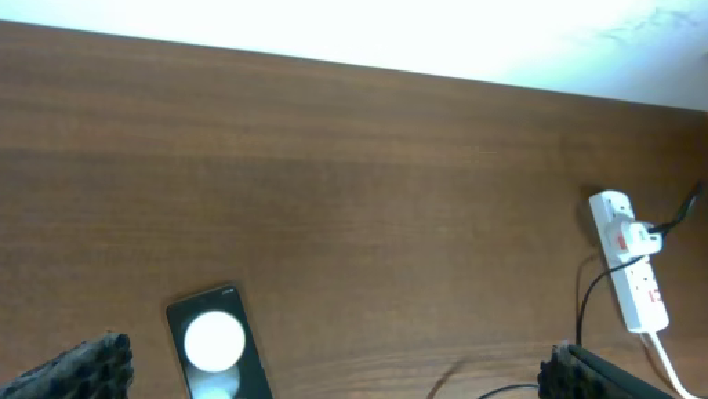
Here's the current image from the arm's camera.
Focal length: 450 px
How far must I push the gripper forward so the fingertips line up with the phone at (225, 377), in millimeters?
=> 238 millimeters.
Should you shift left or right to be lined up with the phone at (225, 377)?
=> Left.
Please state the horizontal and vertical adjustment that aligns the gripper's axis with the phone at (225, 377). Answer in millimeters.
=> Left by 115 millimeters, then down by 260 millimeters.
